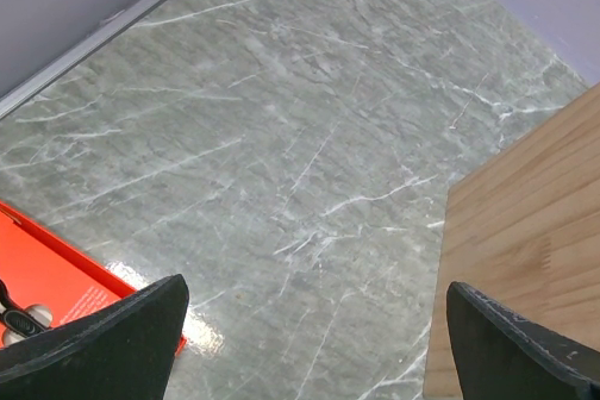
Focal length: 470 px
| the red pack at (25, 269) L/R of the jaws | Left. |
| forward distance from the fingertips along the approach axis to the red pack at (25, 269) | 8.6 cm. |
